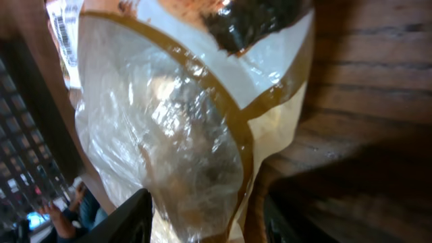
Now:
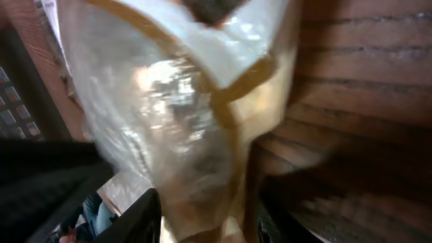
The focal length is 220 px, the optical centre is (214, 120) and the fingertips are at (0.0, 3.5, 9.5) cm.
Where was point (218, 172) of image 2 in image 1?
[228, 183]
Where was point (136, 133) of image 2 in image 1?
[146, 146]
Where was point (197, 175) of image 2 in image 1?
[207, 185]
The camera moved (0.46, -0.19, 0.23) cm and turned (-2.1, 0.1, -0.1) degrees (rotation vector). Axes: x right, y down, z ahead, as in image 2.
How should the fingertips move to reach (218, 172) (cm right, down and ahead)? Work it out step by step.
Match in image 1: (228, 183)
Lens distortion: small
With the camera's turn undone = (228, 183) rotated by (2.1, -0.1, 0.1) degrees = (227, 174)
Parallax in x = 227 - 218 = 9 px, too small to triangulate
Depth by eye ≈ 8.4 cm
Right of the camera = (x - centre x) * depth / focal length = (218 - 214) * 8.4 / 220 = 0.2 cm
Down from the camera = (y - centre y) * depth / focal length = (172 - 120) * 8.4 / 220 = 2.0 cm
From the fingertips = (right, down, depth) - fingertips = (0.2, 2.0, 8.4) - (0.0, 3.5, 9.5) = (0.2, -1.5, -1.1) cm
Between the fingers? maybe
